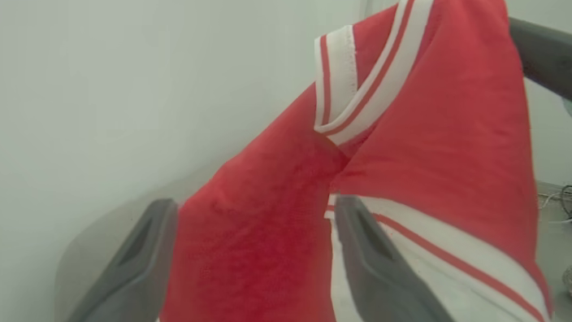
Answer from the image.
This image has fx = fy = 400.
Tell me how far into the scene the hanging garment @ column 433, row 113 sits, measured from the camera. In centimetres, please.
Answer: Around 17.7 centimetres.
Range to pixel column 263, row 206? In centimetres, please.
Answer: Roughly 22.2 centimetres.
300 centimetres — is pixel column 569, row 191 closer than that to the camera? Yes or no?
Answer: yes
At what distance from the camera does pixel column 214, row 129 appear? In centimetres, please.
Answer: 102.6 centimetres, roughly.
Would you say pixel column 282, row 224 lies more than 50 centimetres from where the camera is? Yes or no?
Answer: no
